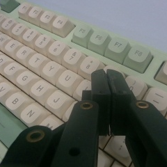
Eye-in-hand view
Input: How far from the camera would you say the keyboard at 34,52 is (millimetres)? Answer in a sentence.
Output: Its depth is about 145 mm.
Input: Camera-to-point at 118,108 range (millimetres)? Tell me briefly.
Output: 74 mm, roughly.
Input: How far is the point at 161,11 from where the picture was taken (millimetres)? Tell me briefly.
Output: Looks like 193 mm.
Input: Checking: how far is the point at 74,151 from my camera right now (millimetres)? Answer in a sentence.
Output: It's about 50 mm away.
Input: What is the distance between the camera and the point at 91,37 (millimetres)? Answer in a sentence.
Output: That's 133 mm.
